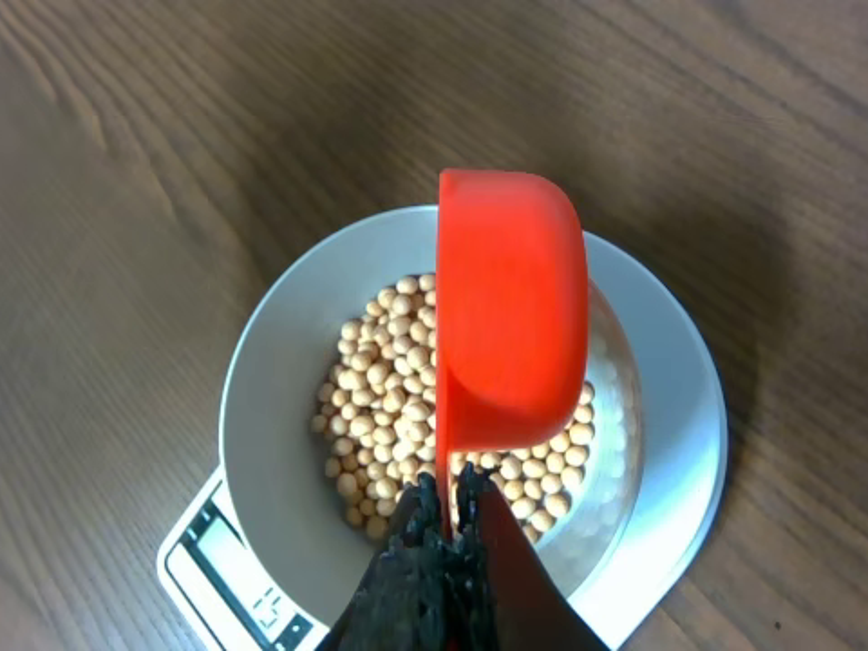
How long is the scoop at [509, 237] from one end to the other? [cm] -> 5.3
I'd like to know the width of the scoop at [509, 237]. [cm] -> 2.6
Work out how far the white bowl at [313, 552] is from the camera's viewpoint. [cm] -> 17.6
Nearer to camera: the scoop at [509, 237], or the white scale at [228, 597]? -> scoop
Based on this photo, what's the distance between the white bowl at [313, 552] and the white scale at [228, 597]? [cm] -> 8.6
